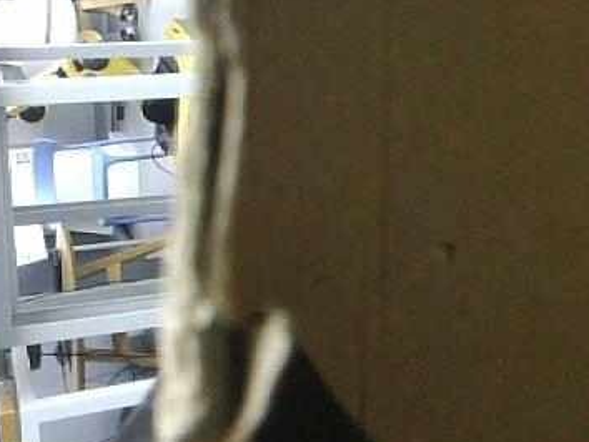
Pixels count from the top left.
Query: Does the camera see the point at (97, 351) at a greater distance than the point at (92, 439)? Return a boolean.
Result: true
Query: Verify: the point at (47, 283) has smaller depth from the camera than the point at (272, 437). Return a boolean.
Result: false
Query: how much further back is the point at (59, 181) compared to the point at (9, 329)
Result: The point at (59, 181) sits 1.81m further back.
Query: What's the distance to the point at (142, 208) from the camera position?
Result: 3.13m from the camera.
Query: Could you work out the distance between the point at (47, 283) and the point at (142, 208)?
Result: approx 0.47m
Query: Kindly provide the distance between the point at (92, 439) and the point at (272, 437).
Result: About 2.16m.
